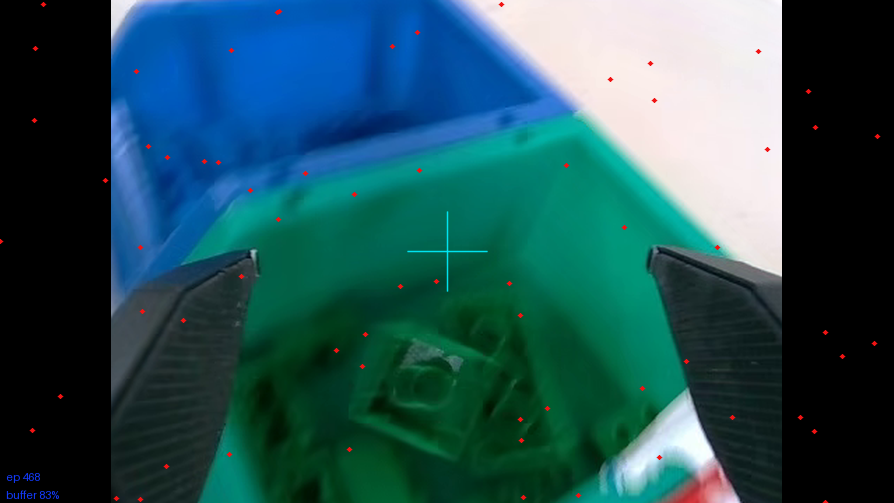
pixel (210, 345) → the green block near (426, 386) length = 0.118 m
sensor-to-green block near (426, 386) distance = 0.189 m
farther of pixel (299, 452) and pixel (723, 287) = pixel (299, 452)
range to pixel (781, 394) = 0.069 m
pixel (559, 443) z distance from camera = 0.192 m
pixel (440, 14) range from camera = 0.272 m
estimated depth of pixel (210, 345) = 0.078 m
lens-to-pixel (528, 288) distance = 0.238 m
